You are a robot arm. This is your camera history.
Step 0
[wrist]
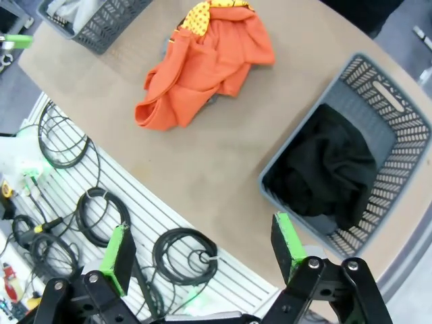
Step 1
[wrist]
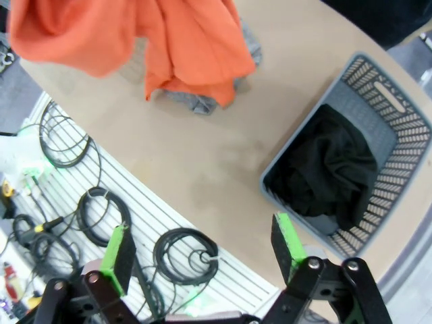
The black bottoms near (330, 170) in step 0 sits 0.33 m from the camera.
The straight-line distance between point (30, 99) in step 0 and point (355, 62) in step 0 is 2.07 m.
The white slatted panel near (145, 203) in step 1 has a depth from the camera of 0.66 m.
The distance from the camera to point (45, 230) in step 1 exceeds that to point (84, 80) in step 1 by 0.13 m.
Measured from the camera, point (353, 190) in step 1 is 0.35 m away.
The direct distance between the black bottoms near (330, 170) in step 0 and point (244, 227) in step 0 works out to 0.22 m.
